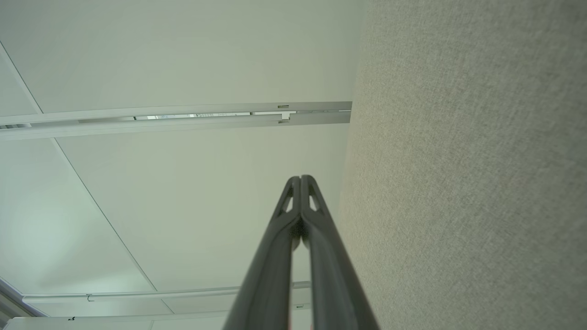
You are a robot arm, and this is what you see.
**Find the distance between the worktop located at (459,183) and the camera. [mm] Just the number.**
163

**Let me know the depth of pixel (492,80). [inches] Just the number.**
5.3

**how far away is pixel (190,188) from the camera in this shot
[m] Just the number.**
0.831

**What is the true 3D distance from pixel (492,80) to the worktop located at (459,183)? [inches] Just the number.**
2.8

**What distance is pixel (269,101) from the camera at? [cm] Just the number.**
70.3

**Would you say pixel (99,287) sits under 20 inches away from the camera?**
No.

